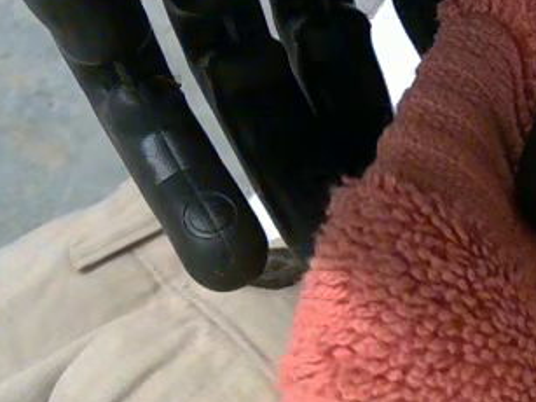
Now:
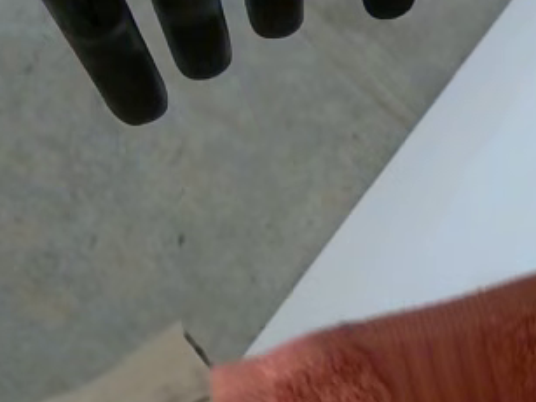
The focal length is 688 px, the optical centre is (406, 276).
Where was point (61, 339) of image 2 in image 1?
[64, 183]
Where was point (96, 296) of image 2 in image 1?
[95, 138]
